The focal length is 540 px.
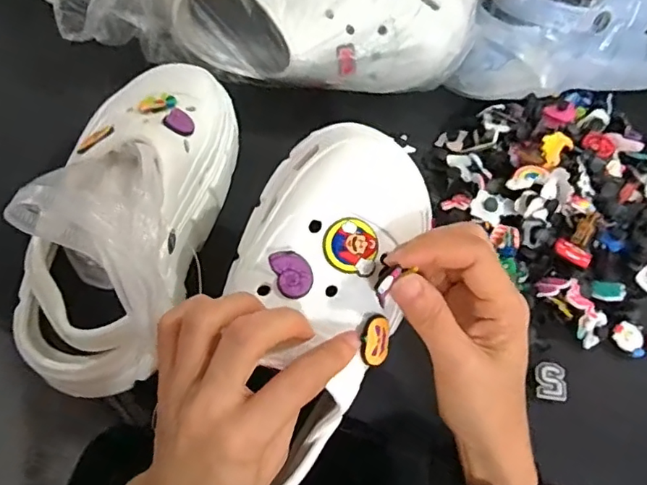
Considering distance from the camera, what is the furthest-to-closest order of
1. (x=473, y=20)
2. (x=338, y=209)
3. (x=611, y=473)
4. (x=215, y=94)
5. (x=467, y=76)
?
1. (x=611, y=473)
2. (x=467, y=76)
3. (x=473, y=20)
4. (x=215, y=94)
5. (x=338, y=209)

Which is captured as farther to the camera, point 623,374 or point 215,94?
point 623,374

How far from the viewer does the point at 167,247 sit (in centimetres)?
32.5

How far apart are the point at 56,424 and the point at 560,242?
3.512 ft

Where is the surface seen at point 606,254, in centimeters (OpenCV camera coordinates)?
(22.7, 1.1, 45.1)

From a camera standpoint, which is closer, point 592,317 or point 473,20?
point 592,317

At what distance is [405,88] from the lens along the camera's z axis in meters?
0.476

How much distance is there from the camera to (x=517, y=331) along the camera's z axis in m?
0.286

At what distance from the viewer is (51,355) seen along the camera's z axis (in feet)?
0.984

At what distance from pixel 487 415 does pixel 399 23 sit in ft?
0.947

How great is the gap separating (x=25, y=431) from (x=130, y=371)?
0.958 meters

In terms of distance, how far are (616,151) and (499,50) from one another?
0.443ft

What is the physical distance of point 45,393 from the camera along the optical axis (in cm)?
111.0

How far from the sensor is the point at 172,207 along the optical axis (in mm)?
336

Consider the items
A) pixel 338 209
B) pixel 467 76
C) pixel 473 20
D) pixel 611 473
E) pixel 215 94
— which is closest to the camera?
pixel 338 209

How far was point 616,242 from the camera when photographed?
17.87 inches

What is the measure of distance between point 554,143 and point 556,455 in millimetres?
528

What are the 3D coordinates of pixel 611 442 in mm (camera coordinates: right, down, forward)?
(389, 272, 744)

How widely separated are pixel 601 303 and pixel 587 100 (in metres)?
0.205

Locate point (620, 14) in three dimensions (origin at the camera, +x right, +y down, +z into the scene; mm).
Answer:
(239, -184, 466)

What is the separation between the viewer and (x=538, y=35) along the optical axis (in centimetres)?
44.4

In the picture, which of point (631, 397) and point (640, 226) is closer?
point (640, 226)

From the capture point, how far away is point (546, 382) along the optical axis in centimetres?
38.5
